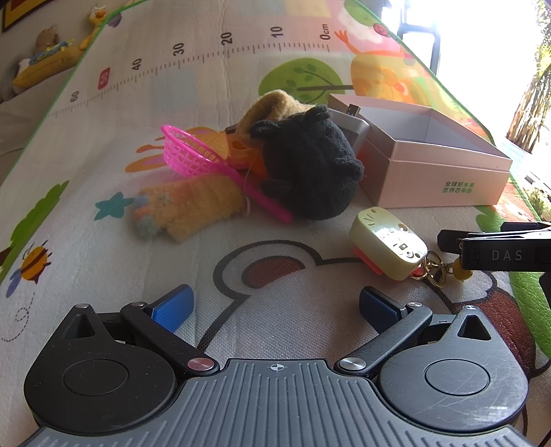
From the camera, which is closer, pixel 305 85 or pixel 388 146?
pixel 388 146

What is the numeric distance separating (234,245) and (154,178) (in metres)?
0.133

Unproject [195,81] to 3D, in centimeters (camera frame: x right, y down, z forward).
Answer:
(-15.5, -28.0, 42.0)

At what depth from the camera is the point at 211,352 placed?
4.94 inches

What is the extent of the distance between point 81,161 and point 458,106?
81.0 centimetres

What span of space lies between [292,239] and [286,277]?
38 mm

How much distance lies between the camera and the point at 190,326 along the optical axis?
13.7 cm

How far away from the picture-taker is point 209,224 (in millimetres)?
200

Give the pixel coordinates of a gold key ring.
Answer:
(438, 270)

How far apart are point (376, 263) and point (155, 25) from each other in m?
0.644

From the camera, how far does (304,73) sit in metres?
0.429

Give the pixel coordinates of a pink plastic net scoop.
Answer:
(188, 151)

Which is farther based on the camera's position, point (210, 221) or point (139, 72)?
point (139, 72)

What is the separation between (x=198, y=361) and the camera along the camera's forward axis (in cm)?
6.2

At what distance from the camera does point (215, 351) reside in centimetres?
12.6

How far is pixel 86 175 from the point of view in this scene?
0.293m

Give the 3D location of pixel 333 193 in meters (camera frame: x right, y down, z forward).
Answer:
(0.041, -0.024, 0.181)

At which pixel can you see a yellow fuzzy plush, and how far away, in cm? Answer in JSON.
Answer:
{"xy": [192, 206], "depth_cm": 19.5}

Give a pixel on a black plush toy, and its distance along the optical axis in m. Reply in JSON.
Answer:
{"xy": [305, 164], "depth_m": 0.177}

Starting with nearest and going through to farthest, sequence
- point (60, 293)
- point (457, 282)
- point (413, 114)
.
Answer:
1. point (60, 293)
2. point (457, 282)
3. point (413, 114)

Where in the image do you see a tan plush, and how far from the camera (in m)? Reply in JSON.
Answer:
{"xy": [276, 106], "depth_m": 0.194}

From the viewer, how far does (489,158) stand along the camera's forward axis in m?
0.202
